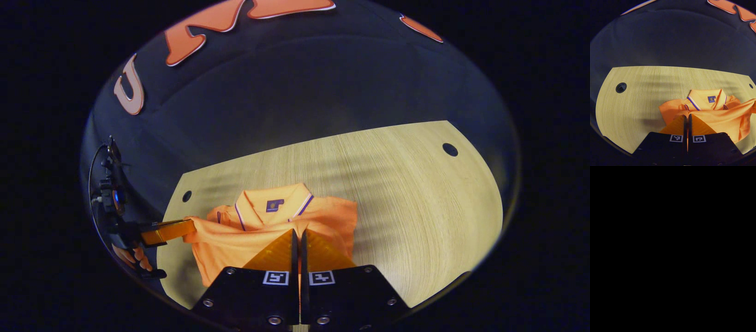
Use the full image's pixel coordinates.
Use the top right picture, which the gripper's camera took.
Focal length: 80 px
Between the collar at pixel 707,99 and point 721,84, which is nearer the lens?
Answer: The collar at pixel 707,99
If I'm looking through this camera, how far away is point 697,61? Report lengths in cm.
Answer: ~31.2 cm
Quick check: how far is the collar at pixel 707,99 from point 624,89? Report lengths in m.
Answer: ~0.328 m
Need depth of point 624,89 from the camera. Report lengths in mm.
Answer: ~254 mm
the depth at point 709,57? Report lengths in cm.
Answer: ~28.6 cm
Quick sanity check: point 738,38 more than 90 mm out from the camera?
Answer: Yes
